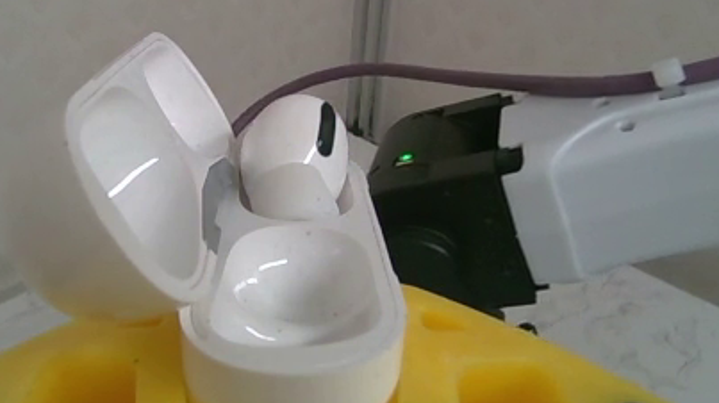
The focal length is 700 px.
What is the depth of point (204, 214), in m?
0.076
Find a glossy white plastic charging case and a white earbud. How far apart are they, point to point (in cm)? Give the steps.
Glossy white plastic charging case: pixel (132, 223), depth: about 5.9 cm
White earbud: pixel (295, 147), depth: about 9.1 cm
Offset in the image plane: about 1.5 cm
Depth offset = 9.1 - 5.9 = 3.2 cm
Straight-line distance = sqrt(offset in the image plane^2 + depth offset^2) = sqrt(1.5^2 + 3.2^2) = 3.5 cm
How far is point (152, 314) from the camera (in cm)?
6.3
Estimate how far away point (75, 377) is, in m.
0.070
